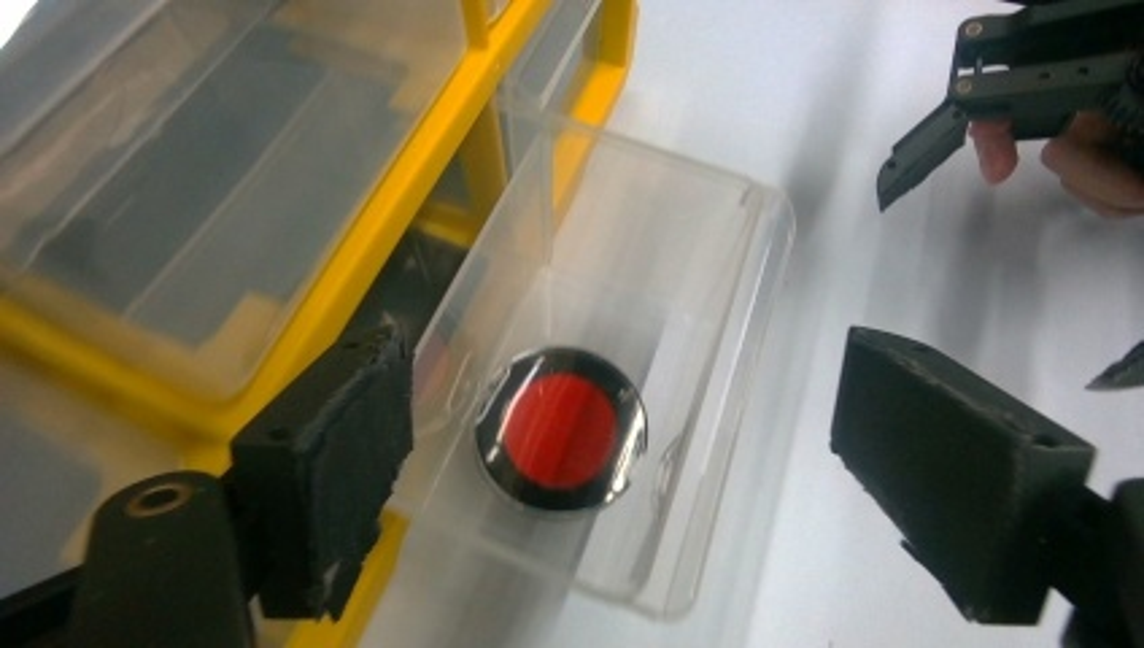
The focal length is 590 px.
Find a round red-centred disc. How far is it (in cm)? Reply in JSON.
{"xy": [562, 414], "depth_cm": 21.3}
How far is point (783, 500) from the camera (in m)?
0.230
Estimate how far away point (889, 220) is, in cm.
29.2
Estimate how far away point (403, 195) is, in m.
0.144
